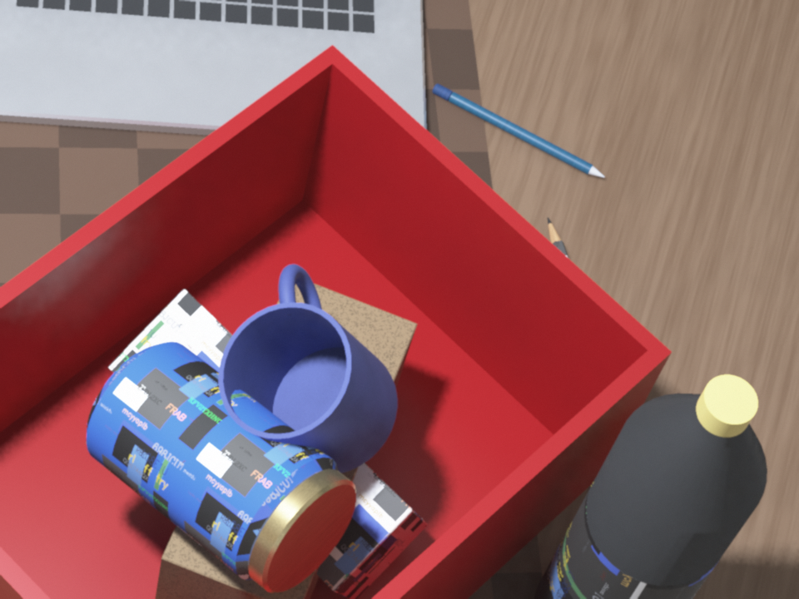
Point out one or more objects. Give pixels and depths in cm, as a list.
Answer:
- jar (219, 467): 129.6 cm
- bottle (665, 499): 125.0 cm

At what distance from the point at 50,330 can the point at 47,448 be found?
98mm

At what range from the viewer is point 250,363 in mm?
1357

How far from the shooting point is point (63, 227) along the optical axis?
5.119ft

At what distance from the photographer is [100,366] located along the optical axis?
59.37 inches

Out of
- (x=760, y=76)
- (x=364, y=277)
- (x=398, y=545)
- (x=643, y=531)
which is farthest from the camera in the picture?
(x=760, y=76)

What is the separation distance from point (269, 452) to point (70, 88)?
1.377 feet

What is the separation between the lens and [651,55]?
171.6 cm

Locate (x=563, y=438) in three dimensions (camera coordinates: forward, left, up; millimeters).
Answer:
(1344, -98, -83)

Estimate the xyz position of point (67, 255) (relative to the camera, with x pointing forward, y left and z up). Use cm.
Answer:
(135.4, 20.0, 2.6)

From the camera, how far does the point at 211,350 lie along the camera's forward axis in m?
1.425

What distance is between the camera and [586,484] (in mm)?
1507

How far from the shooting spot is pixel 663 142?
167.7 cm

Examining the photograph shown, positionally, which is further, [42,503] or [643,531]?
[42,503]

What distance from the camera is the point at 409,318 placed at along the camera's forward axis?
61.55 inches

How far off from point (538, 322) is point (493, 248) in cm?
5.8

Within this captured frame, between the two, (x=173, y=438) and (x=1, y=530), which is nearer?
(x=173, y=438)

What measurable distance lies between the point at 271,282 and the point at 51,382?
176 mm
